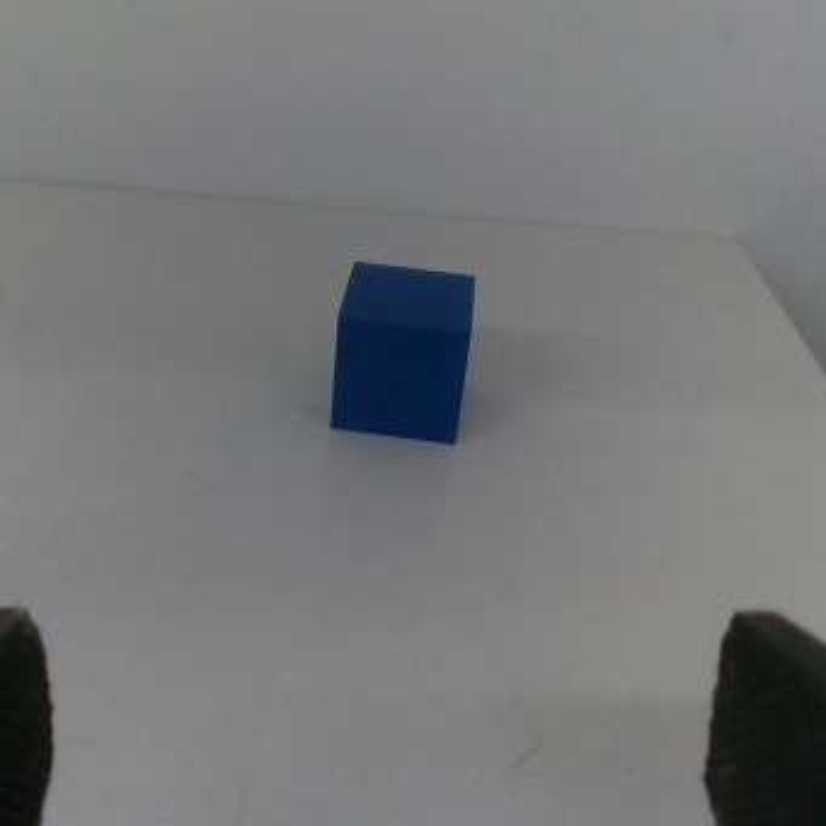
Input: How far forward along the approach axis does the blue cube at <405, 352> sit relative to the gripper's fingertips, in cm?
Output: Approx. 29.9 centimetres
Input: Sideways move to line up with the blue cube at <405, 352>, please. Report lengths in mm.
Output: 21 millimetres right
